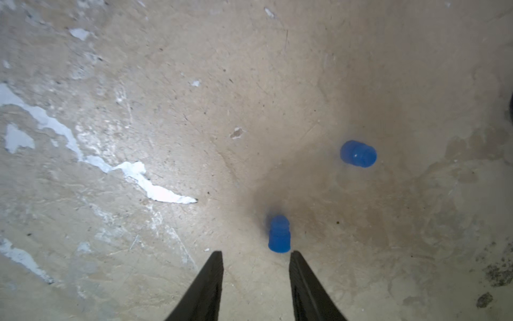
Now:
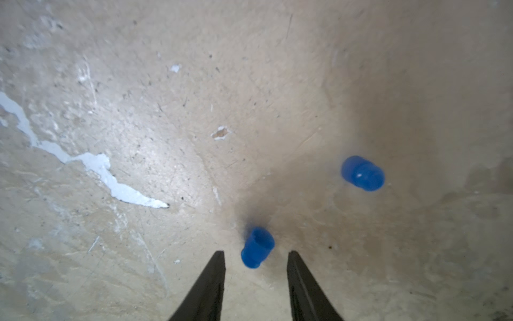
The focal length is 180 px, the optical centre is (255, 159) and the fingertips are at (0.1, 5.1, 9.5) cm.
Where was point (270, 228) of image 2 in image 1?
[284, 211]
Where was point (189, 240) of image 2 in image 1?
[216, 229]
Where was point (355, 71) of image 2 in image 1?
[343, 70]
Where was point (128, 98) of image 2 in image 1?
[159, 112]
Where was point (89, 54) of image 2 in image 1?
[125, 79]
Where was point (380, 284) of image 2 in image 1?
[384, 251]
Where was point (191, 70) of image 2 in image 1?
[209, 83]
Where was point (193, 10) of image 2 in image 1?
[208, 34]
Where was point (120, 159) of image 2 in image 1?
[154, 164]
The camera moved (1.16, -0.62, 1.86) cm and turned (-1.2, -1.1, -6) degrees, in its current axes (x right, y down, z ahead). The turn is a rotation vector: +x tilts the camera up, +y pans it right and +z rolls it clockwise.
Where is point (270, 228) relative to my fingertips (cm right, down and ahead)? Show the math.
Match in image 1: (284, 211)
Lens distortion: small
Corrected for the turn = (284, 211) rotated by (1.2, 1.1, 6) degrees = (282, 210)
Disparity in y = 210 - 228 = -18 px
Pixels from centre = 210 - 159 = 51 px
Depth = (focal length × move down - pixels from centre × move ahead) / disparity = (180 × (-0.62) - 51 × 1.86) / (-18) = (-111.6 - 94.86) / (-18) = -206.46 / (-18) = 11.5 cm
Right of the camera ≈ 0.9 cm
Down from the camera ≈ 4.1 cm
Offset = (right, down, depth) - fingertips = (0.9, 4.1, 11.5) - (0.1, 5.1, 9.5) = (0.8, -1.0, 2.0) cm
Is that point where the fingertips would close? no
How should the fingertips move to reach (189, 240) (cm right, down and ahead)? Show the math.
Match in image 1: (216, 229)
Lens distortion: small
Corrected for the turn = (216, 229) rotated by (1.2, 1.1, 6) degrees = (213, 220)
Disparity in x = 213 - 189 = 24 px
Pixels from centre = 213 - 255 = -42 px
Depth = (focal length × move right - pixels from centre × move ahead) / disparity = (180 × 1.16 - (-42) × 1.86) / 24 = (208.8 - (-78.12)) / 24 = 286.92 / 24 = 12.0 cm
Right of the camera ≈ -4.4 cm
Down from the camera ≈ 5.0 cm
Offset = (right, down, depth) - fingertips = (-4.4, 5.0, 12.0) - (0.1, 5.1, 9.5) = (-4.5, -0.1, 2.5) cm
Is that point where the fingertips would close? no
